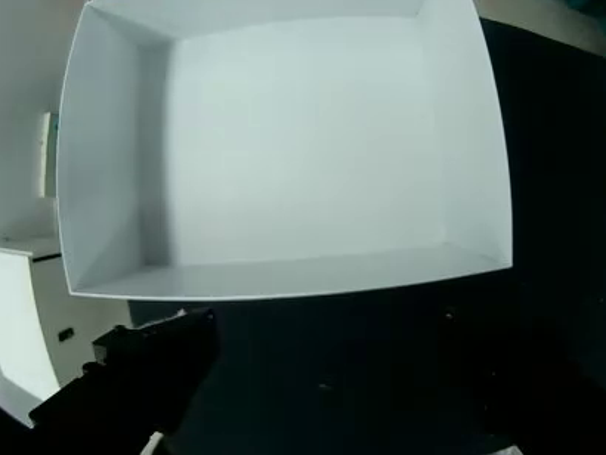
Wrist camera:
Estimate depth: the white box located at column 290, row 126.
roughly 335 mm
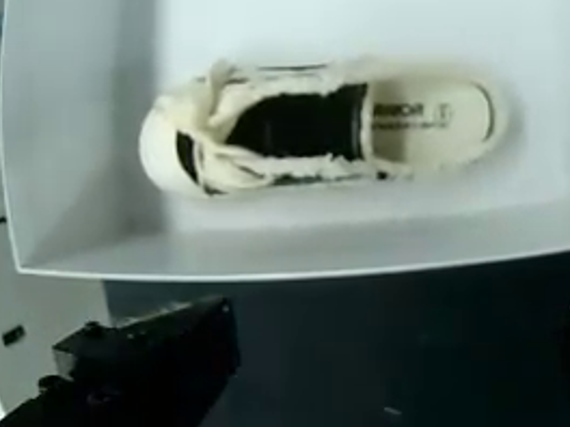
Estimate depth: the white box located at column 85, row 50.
roughly 331 mm
